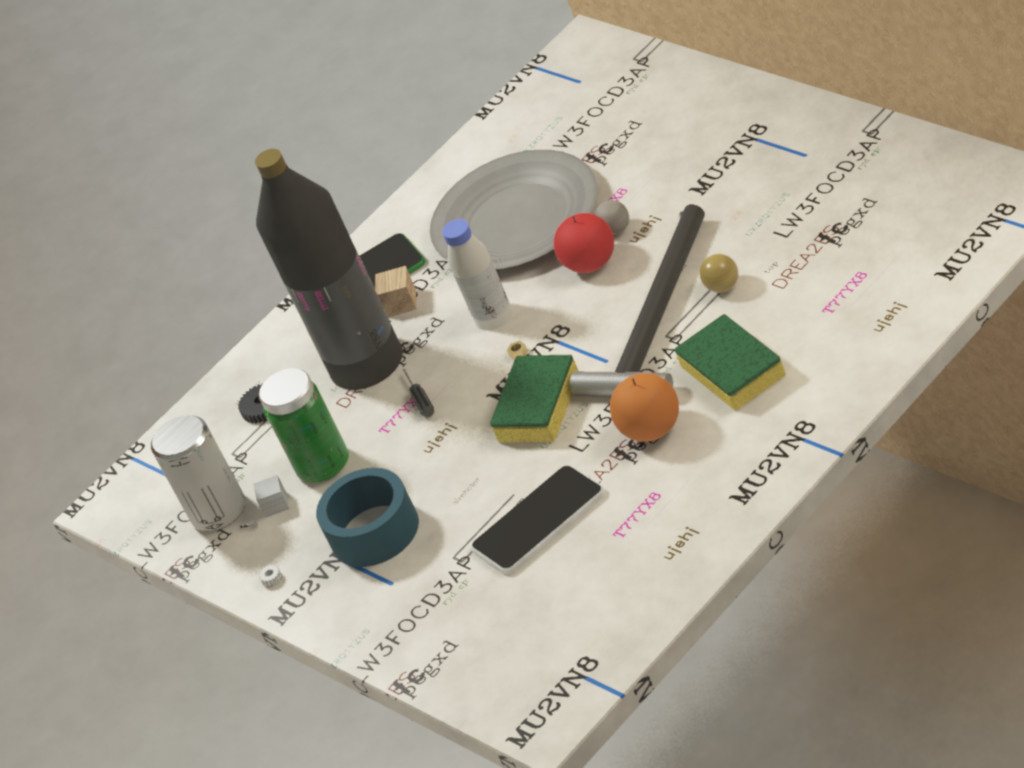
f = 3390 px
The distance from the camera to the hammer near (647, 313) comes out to 369 centimetres.
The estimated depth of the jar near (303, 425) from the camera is 364 centimetres.
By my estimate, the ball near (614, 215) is 382 centimetres from the camera.
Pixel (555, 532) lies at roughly 352 centimetres from the camera.
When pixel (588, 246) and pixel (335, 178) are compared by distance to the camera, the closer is pixel (588, 246).
